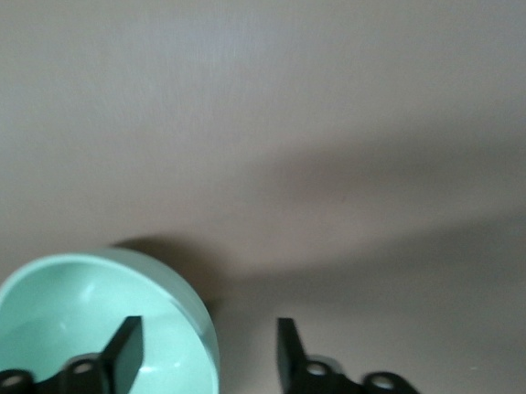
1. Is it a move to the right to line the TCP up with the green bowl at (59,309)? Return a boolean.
False
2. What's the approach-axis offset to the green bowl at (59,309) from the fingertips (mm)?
Approximately 52 mm.
